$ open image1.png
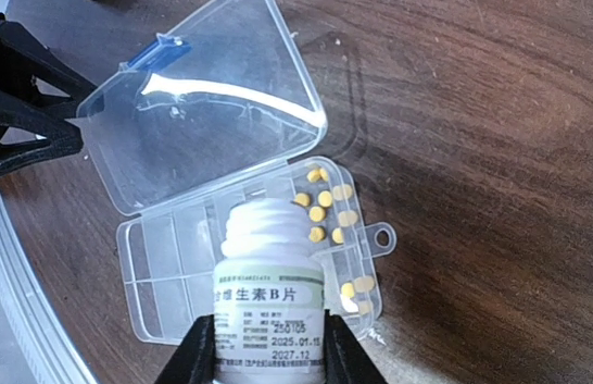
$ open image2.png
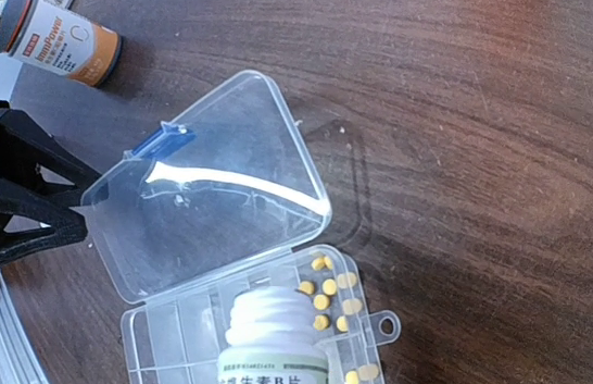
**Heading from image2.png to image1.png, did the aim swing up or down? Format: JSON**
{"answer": "down"}

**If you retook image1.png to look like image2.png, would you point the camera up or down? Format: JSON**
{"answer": "up"}

